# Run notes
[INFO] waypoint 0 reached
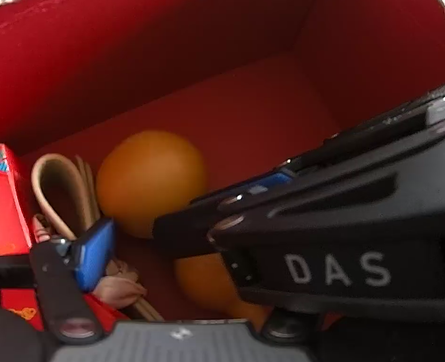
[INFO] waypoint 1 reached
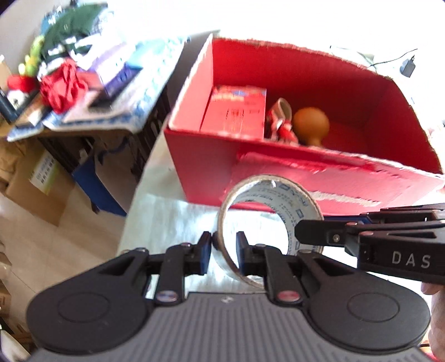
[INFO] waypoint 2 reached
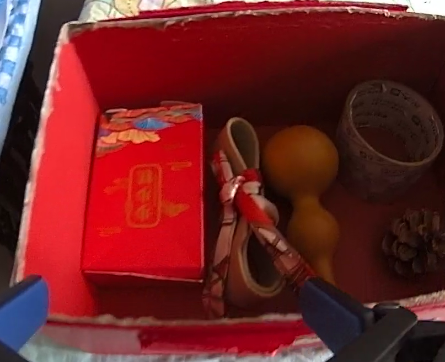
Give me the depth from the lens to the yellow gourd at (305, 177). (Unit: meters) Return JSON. {"estimate_m": 0.290}
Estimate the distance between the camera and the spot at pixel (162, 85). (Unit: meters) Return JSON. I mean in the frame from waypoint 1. {"estimate_m": 0.428}
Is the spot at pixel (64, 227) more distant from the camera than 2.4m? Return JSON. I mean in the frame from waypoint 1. {"estimate": false}
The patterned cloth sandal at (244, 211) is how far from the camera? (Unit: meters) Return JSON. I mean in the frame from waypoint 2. {"estimate_m": 0.267}
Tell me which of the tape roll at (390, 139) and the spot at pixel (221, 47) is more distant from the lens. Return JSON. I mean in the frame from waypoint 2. {"estimate": "tape roll at (390, 139)"}
